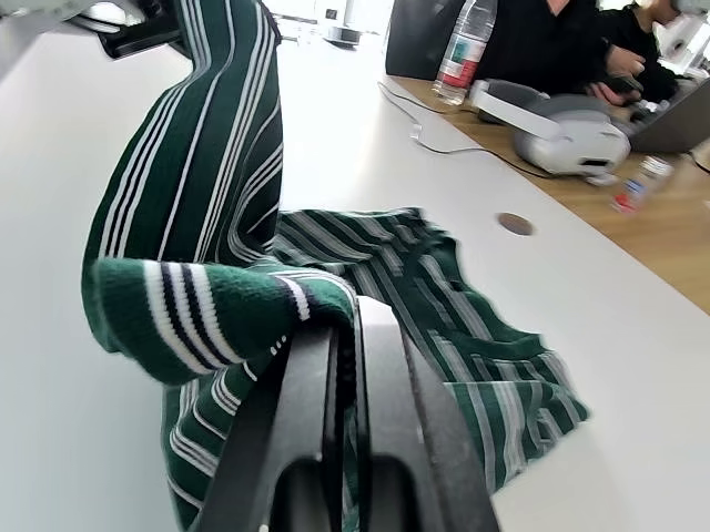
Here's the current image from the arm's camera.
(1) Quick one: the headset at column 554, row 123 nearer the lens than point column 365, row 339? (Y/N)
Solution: N
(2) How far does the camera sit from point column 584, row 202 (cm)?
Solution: 50.0
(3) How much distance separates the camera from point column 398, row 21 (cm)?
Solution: 81.5
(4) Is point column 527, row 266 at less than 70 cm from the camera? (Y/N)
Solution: Y
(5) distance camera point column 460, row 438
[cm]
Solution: 5.9
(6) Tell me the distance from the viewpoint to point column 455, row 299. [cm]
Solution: 27.6
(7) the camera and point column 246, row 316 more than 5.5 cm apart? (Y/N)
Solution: Y
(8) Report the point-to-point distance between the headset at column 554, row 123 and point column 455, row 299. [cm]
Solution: 42.0
